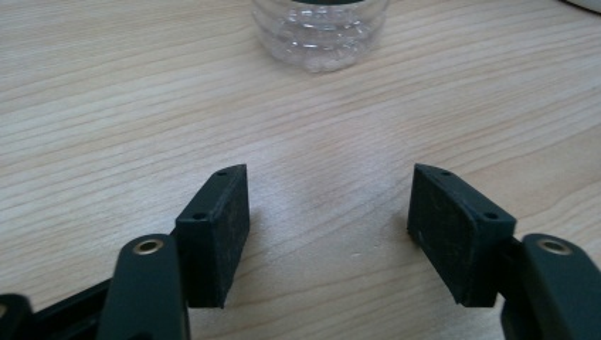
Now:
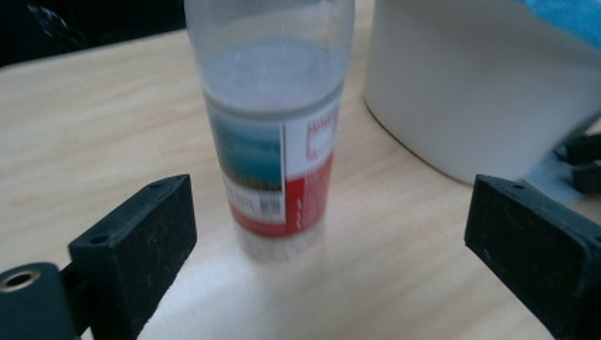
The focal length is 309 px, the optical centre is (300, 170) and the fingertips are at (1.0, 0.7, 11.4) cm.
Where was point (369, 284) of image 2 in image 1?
[441, 111]
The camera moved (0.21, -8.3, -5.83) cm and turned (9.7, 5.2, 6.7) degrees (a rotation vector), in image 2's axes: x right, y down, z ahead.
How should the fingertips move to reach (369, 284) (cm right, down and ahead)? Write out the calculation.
In image 1: (441, 111)
Lens distortion: small
With the camera's turn undone = (441, 111) rotated by (-9.7, -5.2, -6.7) degrees = (401, 152)
Parallax in y = 152 − 284 = -132 px
Pixels from centre = 152 − 170 = -18 px
Depth = (focal length × move down − pixels from centre × move ahead) / parallax = (309 × (-8.3) − (-18) × (-5.83)) / (-132) = (-2564.7 − 104.94) / (-132) = -2669.64 / (-132) = 20.2 cm
Right of the camera = (x − centre x) × depth / focal length = (369 − 300) × 20.2 / 309 = 4.5 cm
Down from the camera = (y − centre y) × depth / focal length = (284 − 170) × 20.2 / 309 = 7.5 cm
Offset = (right, down, depth) − fingertips = (4.5, 7.5, 20.2) − (1.0, 0.7, 11.4) = (3.5, 6.8, 8.8) cm
If I closed now, would that point be between the fingertips? no
